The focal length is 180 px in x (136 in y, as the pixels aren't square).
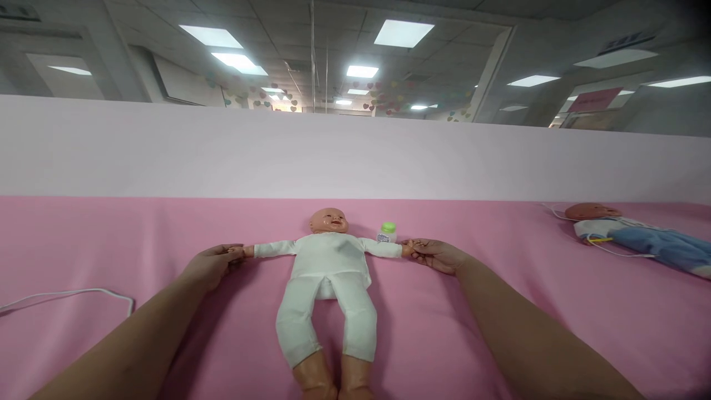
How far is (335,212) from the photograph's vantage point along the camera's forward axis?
0.527 metres

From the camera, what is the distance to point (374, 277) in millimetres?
427

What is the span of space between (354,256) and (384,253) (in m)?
0.085

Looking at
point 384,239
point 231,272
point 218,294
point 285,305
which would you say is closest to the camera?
point 285,305

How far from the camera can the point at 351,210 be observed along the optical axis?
73.9 cm

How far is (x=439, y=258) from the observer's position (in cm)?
43.5

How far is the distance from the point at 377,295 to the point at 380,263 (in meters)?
0.098

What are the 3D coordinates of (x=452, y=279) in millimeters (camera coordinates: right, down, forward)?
(226, 247, 435)

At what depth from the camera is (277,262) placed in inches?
17.33

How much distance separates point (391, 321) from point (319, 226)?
300 mm

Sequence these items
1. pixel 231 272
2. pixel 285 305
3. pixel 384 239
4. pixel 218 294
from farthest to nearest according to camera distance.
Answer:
pixel 384 239, pixel 231 272, pixel 218 294, pixel 285 305

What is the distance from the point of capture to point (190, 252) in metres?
0.470

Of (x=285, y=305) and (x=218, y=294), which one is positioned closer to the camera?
(x=285, y=305)

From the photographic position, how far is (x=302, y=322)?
274 millimetres

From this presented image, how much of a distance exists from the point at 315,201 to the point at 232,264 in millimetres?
440

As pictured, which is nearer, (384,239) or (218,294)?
(218,294)

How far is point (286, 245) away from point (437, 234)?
1.627ft

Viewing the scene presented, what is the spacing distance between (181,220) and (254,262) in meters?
0.421

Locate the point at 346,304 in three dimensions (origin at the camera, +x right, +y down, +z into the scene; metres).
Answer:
(-0.016, 0.230, 0.295)

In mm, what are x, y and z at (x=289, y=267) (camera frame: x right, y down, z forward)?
(-167, 225, 437)

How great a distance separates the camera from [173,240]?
0.510 metres

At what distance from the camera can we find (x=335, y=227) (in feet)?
1.589
